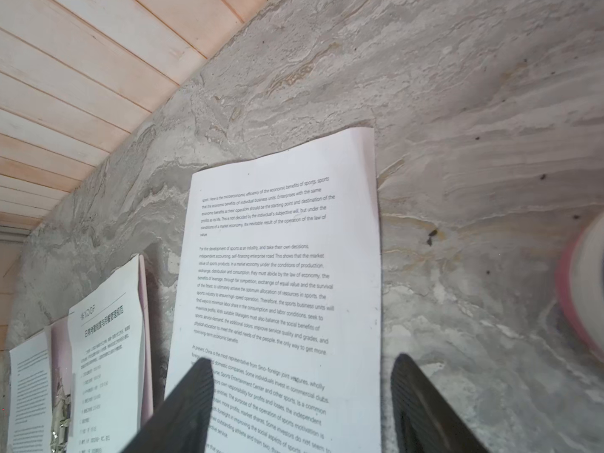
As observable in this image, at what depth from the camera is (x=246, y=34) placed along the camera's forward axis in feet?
0.969

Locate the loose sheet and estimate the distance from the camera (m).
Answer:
(283, 278), 0.218 m

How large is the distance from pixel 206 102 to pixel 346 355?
28.6cm

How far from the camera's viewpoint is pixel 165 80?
0.397 meters

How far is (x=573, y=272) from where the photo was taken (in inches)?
3.59

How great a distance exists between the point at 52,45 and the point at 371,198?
0.426 metres

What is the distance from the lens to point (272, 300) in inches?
8.65

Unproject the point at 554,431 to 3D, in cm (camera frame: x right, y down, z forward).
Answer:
(10.4, 7.8, 12.4)

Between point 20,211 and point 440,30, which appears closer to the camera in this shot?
point 440,30

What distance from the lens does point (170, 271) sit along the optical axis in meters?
0.308

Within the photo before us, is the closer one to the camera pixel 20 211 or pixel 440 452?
pixel 440 452

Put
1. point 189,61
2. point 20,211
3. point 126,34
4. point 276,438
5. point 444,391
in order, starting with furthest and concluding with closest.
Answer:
point 20,211 > point 189,61 > point 126,34 > point 276,438 > point 444,391

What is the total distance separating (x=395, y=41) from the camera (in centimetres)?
19.2

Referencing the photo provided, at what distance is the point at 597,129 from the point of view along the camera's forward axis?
0.128 metres

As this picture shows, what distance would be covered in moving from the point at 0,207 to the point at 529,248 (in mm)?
956

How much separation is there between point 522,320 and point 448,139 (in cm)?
9.3

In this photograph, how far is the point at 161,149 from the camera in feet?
1.195

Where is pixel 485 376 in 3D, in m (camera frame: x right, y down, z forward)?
(0.086, 0.066, 0.140)
